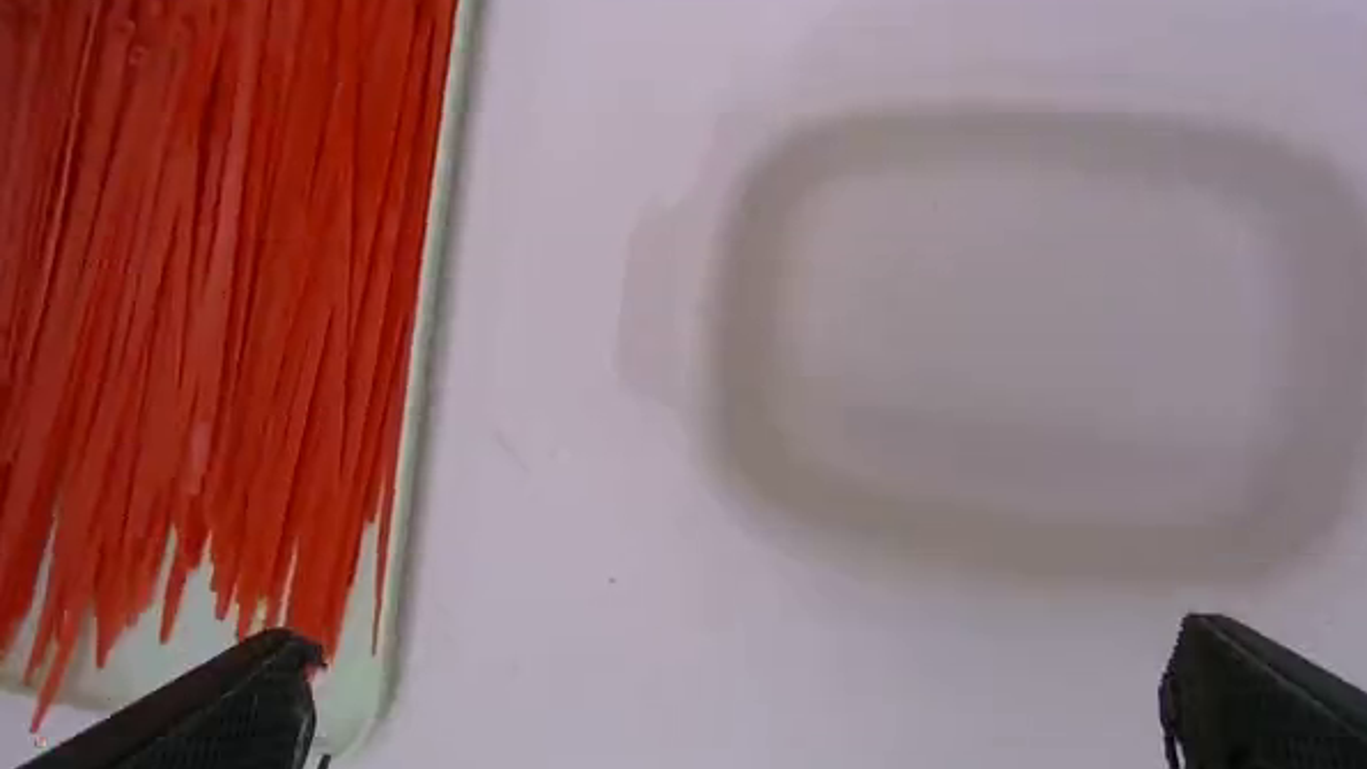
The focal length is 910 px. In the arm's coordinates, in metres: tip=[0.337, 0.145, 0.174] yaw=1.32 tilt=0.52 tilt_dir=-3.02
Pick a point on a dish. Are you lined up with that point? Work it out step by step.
Dish: pixel (1035, 336)
Where the gripper would land: (872, 466)
Error right in the image ≈ 0.051 m
Error up in the image ≈ 0.042 m
Image right, in the arm's axes = (cos(yaw), sin(yaw)) = (cos(1.32), sin(1.32)) = (0.248, 0.969)
Image up, in the arm's axes = (-sin(yaw), cos(yaw)) = (-0.969, 0.248)
Move = error right · image right + error up · image up = 0.051 · (0.248, 0.969) + 0.042 · (-0.969, 0.248) = (-0.028, 0.060) m
Target = tip + move = (0.337, 0.145) + (-0.028, 0.060) = (0.309, 0.205) m
Distance to move = √((-0.028)² + 0.060²) = 0.066 m
Lined up (within 0.02 m)? 0.066 ≥ 0.02, so no
